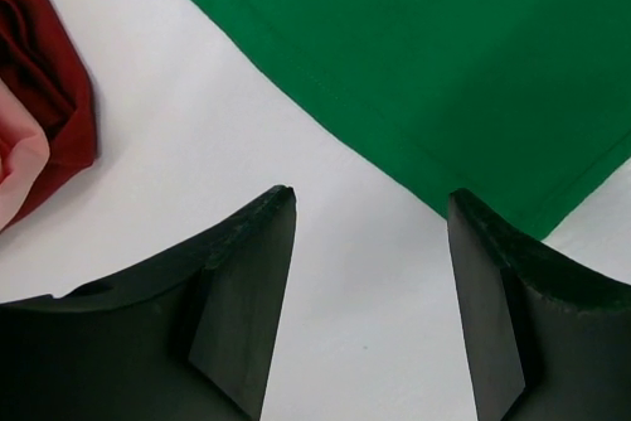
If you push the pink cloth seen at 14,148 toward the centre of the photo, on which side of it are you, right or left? left
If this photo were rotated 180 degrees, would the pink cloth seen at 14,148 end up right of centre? yes
